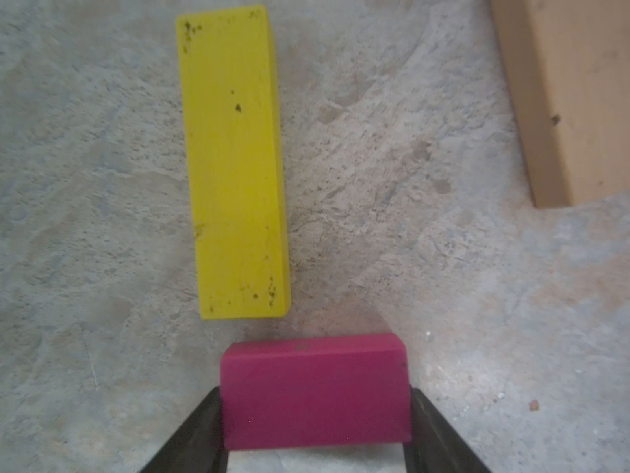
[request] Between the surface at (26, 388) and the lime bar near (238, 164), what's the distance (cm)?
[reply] 12.2
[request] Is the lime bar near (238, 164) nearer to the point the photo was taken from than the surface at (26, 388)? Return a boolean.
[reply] True
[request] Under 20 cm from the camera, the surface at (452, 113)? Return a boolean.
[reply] True
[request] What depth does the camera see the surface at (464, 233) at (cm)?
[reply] 8.7
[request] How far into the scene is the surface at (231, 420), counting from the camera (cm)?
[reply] 7.9
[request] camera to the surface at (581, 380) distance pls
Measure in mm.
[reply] 86
